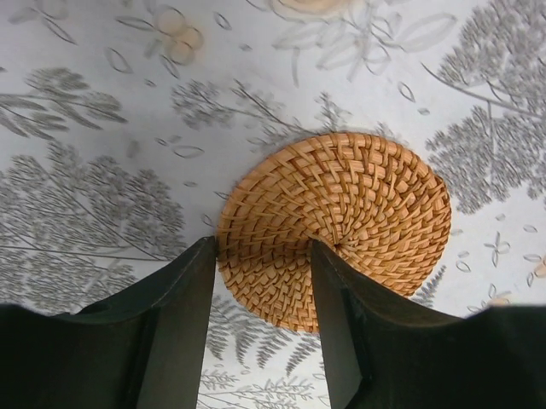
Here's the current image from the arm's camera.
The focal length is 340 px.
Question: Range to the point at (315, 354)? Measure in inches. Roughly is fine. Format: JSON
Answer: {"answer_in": 8}

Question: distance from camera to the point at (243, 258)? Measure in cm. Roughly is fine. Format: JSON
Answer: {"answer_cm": 15}

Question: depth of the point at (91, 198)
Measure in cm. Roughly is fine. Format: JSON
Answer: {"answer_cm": 14}

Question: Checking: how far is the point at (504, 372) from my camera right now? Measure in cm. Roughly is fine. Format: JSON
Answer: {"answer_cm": 3}

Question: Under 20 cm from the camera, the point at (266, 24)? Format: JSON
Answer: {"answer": true}

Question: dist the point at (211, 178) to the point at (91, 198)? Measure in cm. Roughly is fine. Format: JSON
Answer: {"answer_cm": 5}

